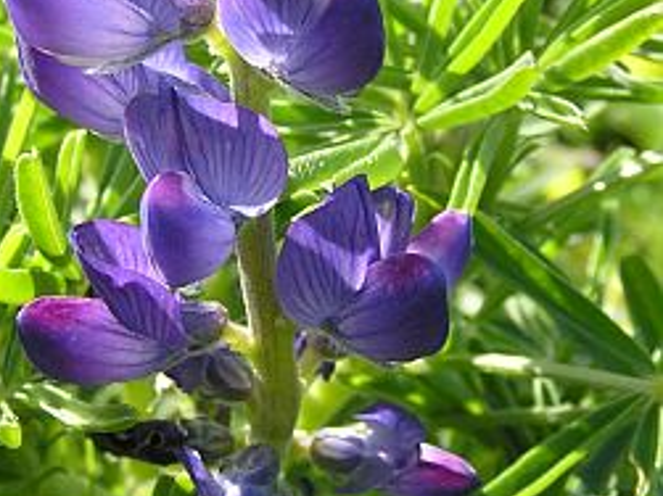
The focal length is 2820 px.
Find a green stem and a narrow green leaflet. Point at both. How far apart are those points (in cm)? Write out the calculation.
Green stem: at (265, 299), depth ≈ 21.1 cm
Narrow green leaflet: at (540, 468), depth ≈ 22.0 cm
Gap across the image ≈ 2.6 cm
Depth gap = 22.0 - 21.1 = 0.9 cm
Straight-line distance = √(gap across the image² + depth gap²) = √(2.6² + 0.9²) = 2.8 cm
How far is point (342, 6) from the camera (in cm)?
19.3
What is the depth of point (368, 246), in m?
0.20
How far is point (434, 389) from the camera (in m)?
0.24
